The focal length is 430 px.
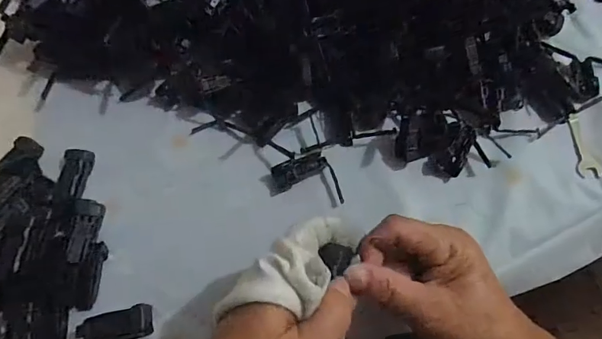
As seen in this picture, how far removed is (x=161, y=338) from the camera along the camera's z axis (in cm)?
31.5

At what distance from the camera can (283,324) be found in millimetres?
220

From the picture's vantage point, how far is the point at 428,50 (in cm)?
36.9

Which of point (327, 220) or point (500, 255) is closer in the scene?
point (327, 220)

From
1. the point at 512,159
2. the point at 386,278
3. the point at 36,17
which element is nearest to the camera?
the point at 386,278

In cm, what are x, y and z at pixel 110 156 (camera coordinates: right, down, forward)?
(-16.8, -1.2, 39.1)

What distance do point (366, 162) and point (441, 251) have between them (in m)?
0.137

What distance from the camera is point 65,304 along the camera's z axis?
0.322m

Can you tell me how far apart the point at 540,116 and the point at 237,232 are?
0.290m

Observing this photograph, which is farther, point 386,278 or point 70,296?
point 70,296

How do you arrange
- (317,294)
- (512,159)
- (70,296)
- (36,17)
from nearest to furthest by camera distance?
1. (317,294)
2. (70,296)
3. (512,159)
4. (36,17)

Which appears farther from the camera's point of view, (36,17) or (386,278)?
(36,17)

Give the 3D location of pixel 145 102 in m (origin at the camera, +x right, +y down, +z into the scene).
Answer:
(-0.147, -0.063, 0.416)

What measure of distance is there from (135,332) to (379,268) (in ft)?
0.606

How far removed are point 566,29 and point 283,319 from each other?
1.378 ft

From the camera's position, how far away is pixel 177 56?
1.290 feet

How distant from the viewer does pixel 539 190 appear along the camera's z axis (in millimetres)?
354

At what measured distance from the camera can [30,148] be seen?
0.386 meters

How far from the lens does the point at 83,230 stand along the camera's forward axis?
33.8 cm

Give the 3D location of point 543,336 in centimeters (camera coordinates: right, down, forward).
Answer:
(15.2, 10.4, 26.4)

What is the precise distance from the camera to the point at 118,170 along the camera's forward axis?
0.384 m

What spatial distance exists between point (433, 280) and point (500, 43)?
24.1 cm

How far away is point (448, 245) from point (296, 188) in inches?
5.88
